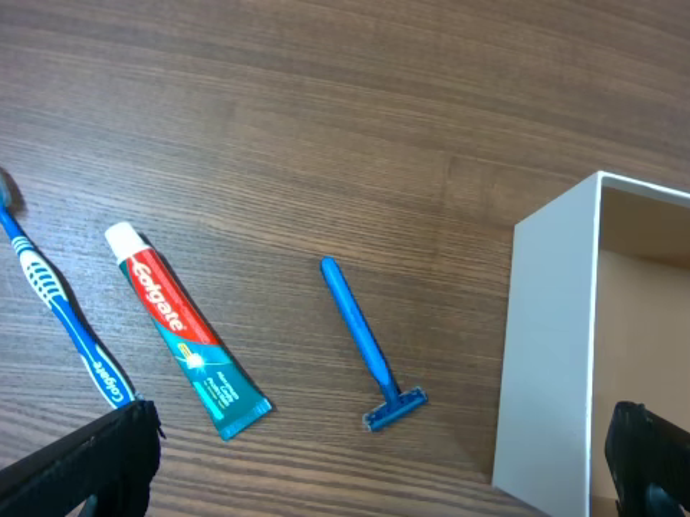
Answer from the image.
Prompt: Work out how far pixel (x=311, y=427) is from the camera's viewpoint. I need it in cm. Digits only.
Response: 29.5

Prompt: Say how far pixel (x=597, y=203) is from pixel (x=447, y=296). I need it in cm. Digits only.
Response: 12.0

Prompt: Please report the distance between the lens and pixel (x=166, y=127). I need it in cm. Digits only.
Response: 33.3

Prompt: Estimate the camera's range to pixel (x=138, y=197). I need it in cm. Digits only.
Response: 31.9

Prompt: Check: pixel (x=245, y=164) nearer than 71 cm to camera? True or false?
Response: true

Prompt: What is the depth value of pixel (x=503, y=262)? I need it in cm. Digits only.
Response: 33.7

